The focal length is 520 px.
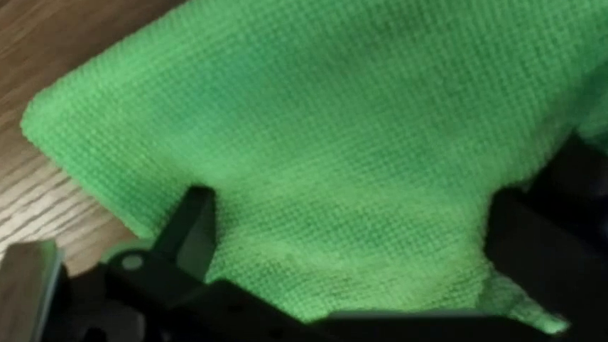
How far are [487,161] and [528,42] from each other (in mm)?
32

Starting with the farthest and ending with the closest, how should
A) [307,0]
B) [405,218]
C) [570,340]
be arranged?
1. [405,218]
2. [307,0]
3. [570,340]

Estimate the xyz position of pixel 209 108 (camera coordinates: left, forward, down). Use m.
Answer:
(0.025, 0.133, -0.016)

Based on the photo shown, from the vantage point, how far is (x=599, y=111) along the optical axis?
13.8 cm

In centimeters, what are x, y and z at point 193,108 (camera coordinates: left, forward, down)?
(2.9, 13.3, -1.6)

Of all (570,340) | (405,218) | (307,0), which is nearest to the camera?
(570,340)

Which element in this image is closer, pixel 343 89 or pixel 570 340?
pixel 570 340

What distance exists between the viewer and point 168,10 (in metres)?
0.132

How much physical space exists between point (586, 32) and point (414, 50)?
0.136 feet

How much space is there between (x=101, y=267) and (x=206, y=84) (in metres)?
0.051

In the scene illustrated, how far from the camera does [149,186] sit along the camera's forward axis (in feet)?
0.476

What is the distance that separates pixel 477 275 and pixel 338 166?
2.25 inches

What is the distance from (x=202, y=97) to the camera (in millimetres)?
132

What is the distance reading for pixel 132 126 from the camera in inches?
5.34

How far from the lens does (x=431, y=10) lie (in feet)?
0.412

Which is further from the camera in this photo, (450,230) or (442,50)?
(450,230)

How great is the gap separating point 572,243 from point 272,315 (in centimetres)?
8.0

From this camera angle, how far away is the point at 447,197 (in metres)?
0.148

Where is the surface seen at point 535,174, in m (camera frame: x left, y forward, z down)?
(-0.062, 0.147, 0.001)

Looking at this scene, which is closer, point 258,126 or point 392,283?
point 258,126

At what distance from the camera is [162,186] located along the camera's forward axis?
14.6cm

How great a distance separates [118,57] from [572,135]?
118 millimetres

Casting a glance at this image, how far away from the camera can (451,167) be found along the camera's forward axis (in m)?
0.144
